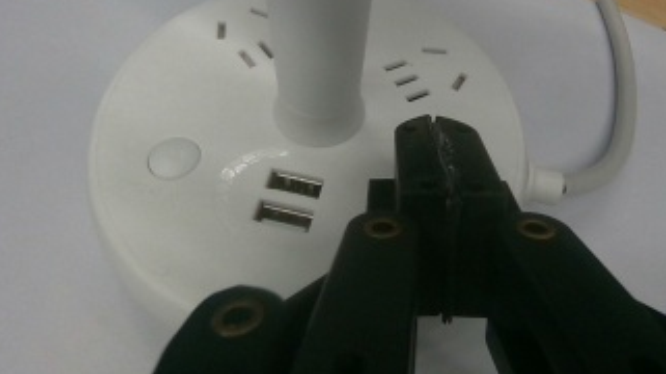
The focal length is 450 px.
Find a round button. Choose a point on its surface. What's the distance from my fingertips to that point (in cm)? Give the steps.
Where the fingertips would meet: at (423, 161), depth ≈ 11.2 cm
Round button: at (173, 158), depth ≈ 11.0 cm
Forward = object depth - fingertip depth = 11.0 - 11.2 = -0.2 cm
Right of the fingertips ≈ -6.1 cm
Down from the fingertips ≈ -0.1 cm
Distance = √(forward² + right² + down²) = √((-0.2)² + (-6.1)² + (-0.1)²) = 6.1 cm
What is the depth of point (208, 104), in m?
0.120
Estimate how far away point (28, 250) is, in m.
0.122
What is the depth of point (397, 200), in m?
0.079
